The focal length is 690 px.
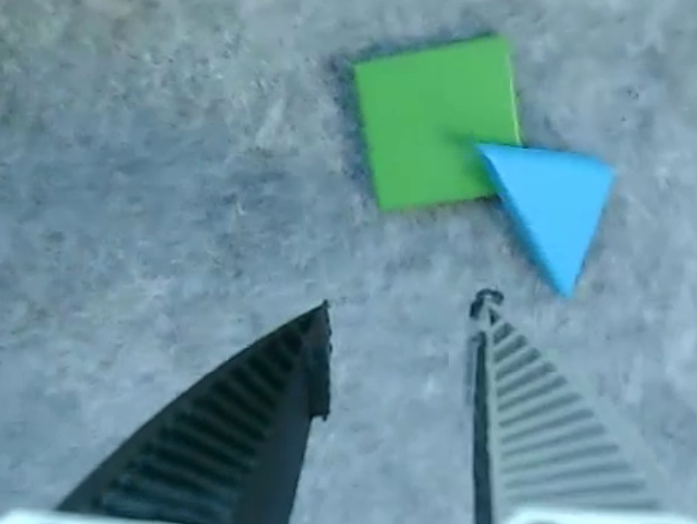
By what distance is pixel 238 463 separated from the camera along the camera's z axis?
9.4 centimetres

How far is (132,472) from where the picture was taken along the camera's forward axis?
89 millimetres

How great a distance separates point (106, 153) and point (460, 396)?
0.371 ft

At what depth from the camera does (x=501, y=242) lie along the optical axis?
17.3cm

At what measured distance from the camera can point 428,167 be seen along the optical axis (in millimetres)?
160

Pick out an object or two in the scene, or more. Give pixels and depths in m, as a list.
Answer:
- green square [438,123]: 0.156 m
- blue triangle [549,204]: 0.155 m

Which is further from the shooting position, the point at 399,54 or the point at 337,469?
the point at 337,469

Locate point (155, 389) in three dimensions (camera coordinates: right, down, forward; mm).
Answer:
(-55, 36, 201)

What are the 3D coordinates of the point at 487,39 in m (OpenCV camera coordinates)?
(0.031, -0.049, 0.150)

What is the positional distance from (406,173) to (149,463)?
0.304 feet

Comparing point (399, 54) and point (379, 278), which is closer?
point (399, 54)

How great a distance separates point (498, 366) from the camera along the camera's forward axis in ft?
0.350

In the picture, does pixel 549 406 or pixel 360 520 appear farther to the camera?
pixel 360 520

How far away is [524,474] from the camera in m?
0.085

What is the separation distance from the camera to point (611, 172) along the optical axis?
0.158 metres

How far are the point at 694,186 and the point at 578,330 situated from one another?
45mm

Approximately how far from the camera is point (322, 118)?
0.551 feet

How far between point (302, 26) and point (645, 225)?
0.095 metres
